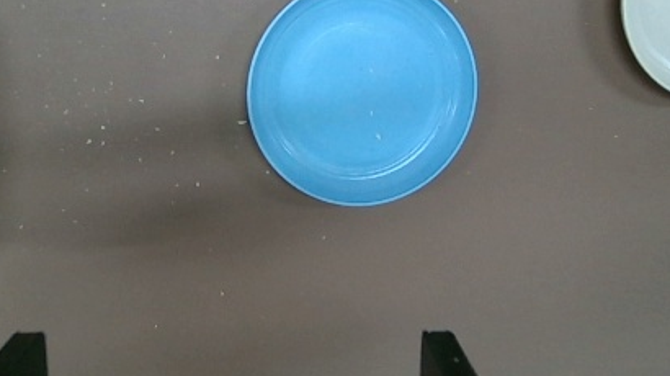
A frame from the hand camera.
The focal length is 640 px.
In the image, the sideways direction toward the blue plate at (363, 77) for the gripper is right.
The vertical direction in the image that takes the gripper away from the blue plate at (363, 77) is down.
